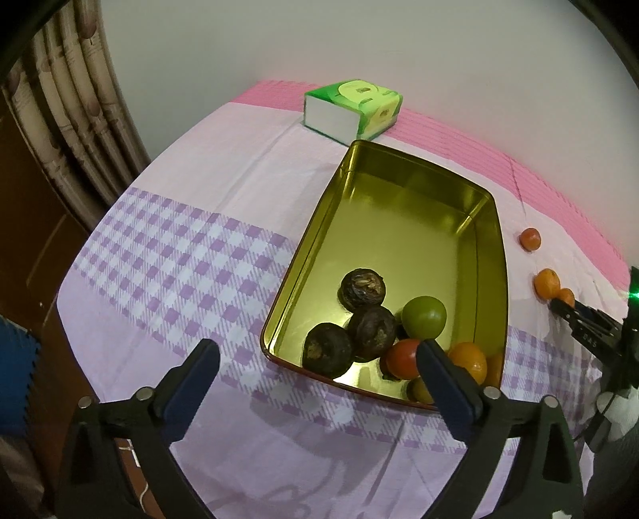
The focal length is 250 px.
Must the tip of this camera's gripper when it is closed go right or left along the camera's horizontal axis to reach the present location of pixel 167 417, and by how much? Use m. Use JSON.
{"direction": "left", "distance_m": 0.048}

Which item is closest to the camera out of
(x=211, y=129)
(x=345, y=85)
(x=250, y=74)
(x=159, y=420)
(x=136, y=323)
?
(x=159, y=420)

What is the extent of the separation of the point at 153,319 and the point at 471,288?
312 millimetres

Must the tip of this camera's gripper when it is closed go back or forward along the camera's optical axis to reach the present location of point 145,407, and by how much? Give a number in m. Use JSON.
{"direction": "back", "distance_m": 0.074}

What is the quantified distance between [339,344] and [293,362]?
0.05 m

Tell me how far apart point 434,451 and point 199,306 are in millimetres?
237

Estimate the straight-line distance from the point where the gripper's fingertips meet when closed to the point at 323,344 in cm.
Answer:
3.1

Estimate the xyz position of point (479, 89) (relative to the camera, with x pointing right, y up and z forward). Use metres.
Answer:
(0.303, 0.342, 0.291)

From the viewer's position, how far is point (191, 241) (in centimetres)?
22.3

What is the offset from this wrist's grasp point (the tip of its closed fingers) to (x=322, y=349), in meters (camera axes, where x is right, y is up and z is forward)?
(0.004, -0.017, 0.026)

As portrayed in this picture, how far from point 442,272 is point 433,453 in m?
0.17

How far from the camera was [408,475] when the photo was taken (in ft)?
0.46

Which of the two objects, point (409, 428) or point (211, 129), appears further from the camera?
point (211, 129)

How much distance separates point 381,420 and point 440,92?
52.6 centimetres

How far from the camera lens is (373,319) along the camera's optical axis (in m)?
0.17

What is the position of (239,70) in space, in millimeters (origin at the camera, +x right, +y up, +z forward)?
(-190, 487, 427)

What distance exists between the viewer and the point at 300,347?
185 millimetres

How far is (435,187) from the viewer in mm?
255

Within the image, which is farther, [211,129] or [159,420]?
[211,129]

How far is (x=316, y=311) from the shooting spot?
200 mm

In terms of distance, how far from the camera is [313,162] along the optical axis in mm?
285

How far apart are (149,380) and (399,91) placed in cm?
58.4

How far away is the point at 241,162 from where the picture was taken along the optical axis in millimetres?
281

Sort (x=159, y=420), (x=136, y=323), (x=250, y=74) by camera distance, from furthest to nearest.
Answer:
(x=250, y=74) → (x=136, y=323) → (x=159, y=420)

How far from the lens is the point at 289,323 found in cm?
19.3

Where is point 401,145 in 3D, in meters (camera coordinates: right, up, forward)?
(0.128, 0.194, 0.329)

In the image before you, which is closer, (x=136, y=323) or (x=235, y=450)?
(x=235, y=450)
